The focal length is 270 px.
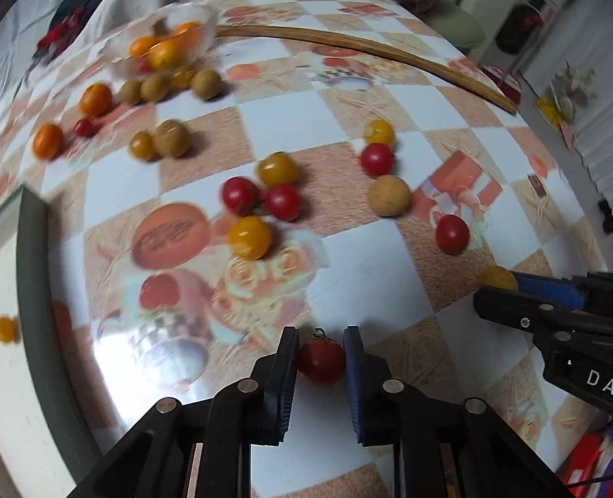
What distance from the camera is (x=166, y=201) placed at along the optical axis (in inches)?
6.01

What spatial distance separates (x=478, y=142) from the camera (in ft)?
0.65

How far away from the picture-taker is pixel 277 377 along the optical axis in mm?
83

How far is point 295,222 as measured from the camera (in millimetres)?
153

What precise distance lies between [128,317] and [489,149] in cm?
30.9

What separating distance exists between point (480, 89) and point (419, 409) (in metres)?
0.33

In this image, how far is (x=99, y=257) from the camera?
13.6 centimetres

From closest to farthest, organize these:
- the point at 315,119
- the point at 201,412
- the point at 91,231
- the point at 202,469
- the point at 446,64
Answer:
the point at 202,469 → the point at 201,412 → the point at 91,231 → the point at 315,119 → the point at 446,64

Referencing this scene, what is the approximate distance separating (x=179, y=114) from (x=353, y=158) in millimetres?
143

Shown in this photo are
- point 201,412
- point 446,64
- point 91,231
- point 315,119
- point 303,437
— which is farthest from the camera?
point 446,64

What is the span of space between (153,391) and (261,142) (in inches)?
6.58

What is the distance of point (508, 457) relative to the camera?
0.04 m

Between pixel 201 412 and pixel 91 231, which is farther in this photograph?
pixel 91 231

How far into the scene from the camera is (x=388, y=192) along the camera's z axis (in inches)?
5.60

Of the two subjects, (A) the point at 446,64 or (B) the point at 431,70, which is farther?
(A) the point at 446,64

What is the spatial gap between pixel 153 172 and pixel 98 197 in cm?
4.9

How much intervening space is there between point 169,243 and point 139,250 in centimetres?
2.2

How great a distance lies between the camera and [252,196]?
0.14 m

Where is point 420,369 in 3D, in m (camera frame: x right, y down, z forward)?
(0.062, 0.066, 0.128)

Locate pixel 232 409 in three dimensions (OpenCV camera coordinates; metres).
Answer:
(-0.022, 0.046, 0.066)

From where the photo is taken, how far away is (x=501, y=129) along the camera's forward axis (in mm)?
213

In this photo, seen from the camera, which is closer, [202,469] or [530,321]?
[202,469]

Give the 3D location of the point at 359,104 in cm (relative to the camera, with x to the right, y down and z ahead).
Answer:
(4.1, -11.9, 19.6)
